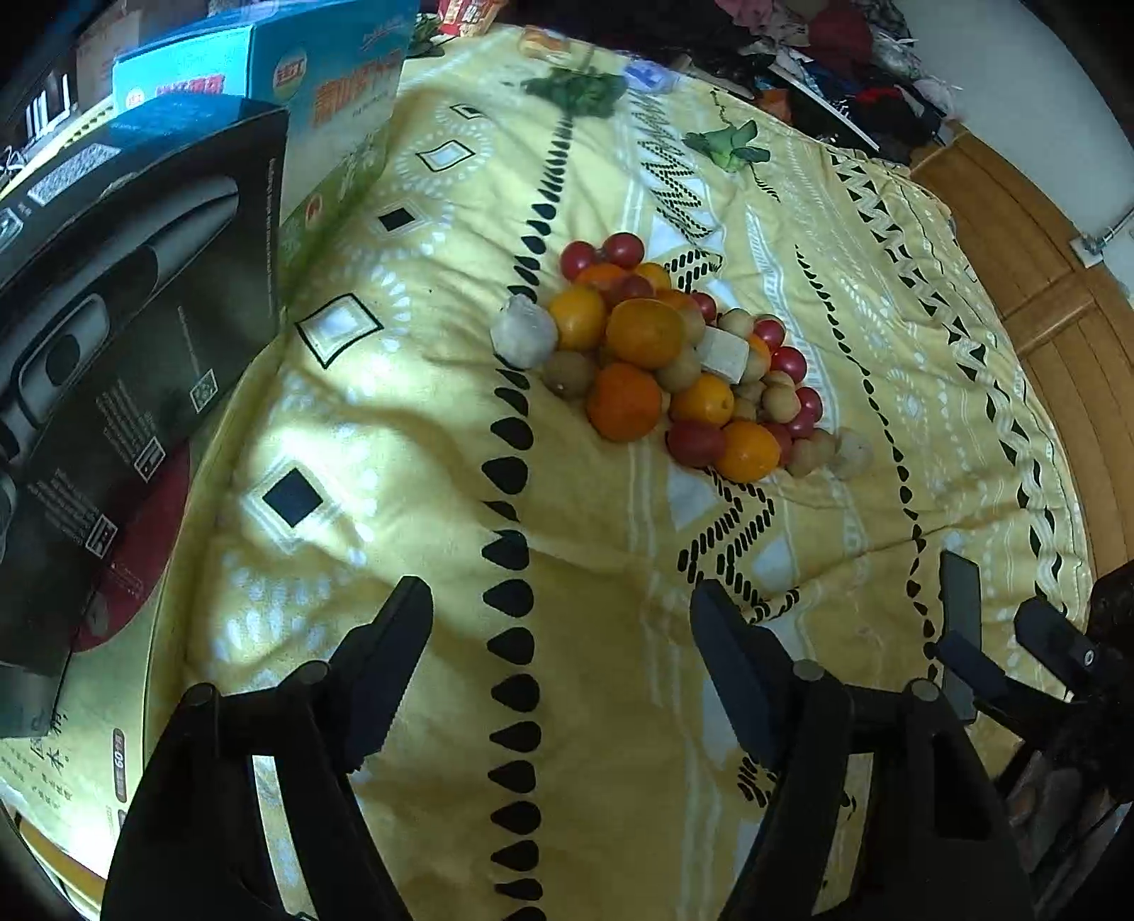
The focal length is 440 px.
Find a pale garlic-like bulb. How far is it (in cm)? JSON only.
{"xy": [524, 332], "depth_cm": 20.5}
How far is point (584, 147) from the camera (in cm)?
32.6
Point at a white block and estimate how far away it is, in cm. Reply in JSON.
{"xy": [722, 353], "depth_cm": 22.9}
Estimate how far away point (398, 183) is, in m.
0.236
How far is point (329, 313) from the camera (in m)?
0.177
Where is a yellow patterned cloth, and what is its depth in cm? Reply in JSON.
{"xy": [425, 439], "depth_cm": 16.4}
